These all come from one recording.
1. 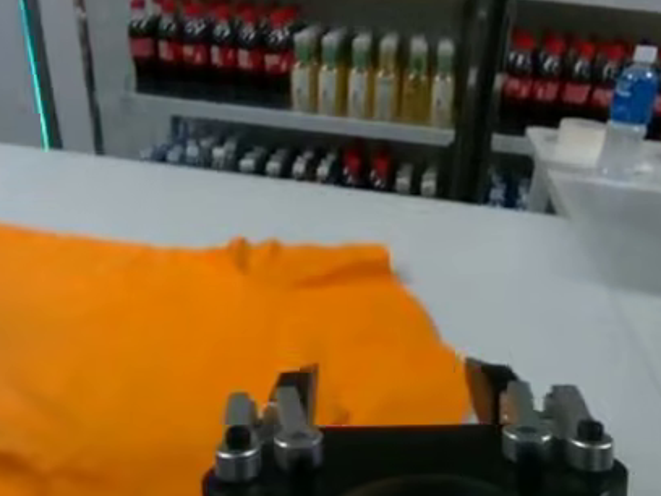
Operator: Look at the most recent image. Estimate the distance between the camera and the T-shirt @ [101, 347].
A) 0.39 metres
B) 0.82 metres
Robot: A
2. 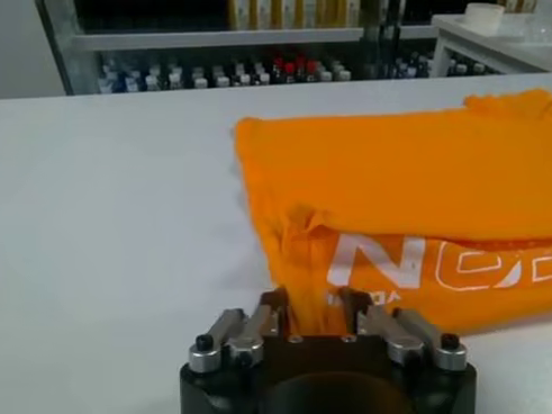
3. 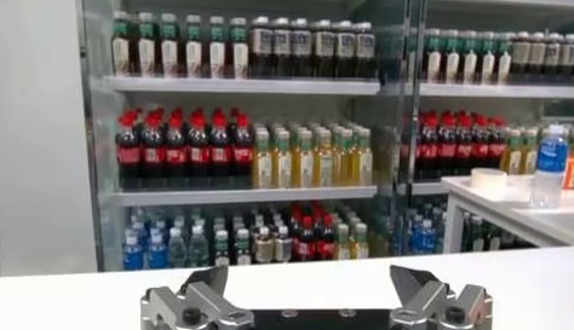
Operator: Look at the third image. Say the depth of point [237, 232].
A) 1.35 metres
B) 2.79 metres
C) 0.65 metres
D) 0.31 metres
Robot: A
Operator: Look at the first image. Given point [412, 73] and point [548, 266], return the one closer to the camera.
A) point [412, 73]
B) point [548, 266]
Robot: B
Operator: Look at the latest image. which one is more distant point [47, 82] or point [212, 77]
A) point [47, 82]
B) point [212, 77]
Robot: A
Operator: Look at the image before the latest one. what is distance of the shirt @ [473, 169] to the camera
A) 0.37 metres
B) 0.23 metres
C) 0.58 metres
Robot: A
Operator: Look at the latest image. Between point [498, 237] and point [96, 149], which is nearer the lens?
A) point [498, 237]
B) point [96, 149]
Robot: B
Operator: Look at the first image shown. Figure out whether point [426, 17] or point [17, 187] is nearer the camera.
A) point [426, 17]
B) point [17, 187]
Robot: B
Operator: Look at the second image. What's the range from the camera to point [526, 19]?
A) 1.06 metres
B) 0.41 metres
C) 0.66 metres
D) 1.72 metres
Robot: A
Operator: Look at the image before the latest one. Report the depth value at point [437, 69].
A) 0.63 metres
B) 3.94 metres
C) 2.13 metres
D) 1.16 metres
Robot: D
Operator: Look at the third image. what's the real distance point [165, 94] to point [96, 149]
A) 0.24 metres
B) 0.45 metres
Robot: B
